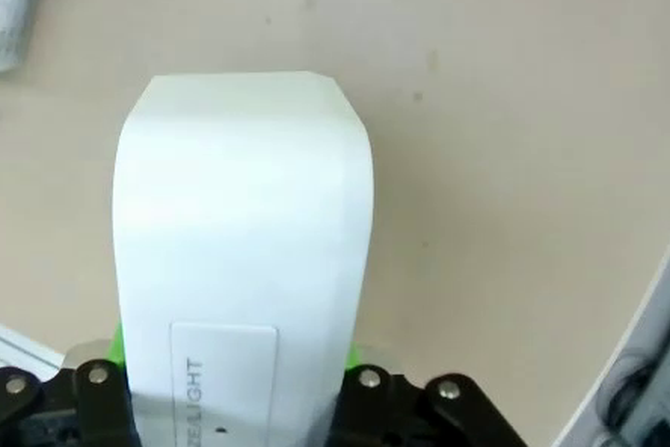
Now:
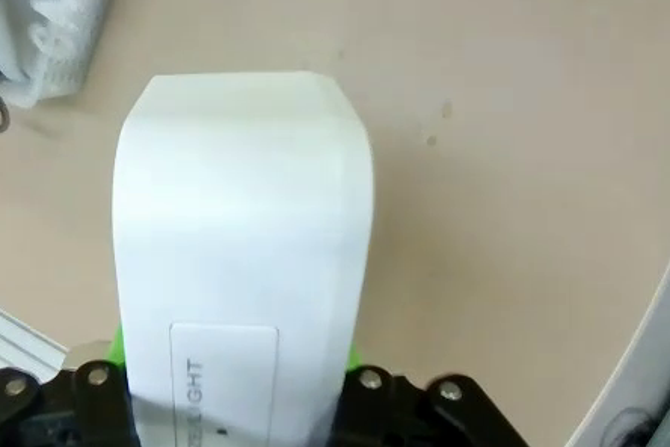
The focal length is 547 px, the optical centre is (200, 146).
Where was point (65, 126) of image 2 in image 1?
[9, 103]
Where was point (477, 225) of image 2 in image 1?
[472, 186]
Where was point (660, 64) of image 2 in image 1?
[664, 1]
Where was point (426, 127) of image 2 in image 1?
[410, 79]
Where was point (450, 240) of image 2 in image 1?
[443, 204]
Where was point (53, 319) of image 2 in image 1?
[19, 311]
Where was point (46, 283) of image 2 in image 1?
[6, 274]
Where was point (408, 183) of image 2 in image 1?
[393, 143]
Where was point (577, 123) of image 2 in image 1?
[578, 68]
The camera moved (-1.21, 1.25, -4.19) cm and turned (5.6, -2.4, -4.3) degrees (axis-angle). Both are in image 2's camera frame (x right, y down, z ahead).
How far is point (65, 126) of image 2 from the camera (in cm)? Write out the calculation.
Same point in image 1: (9, 103)
Lens distortion: too large to triangulate
Depth ≈ 41.4 cm
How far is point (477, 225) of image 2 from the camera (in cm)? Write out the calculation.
Same point in image 1: (472, 186)
Lens distortion: too large to triangulate
Depth ≈ 33.4 cm
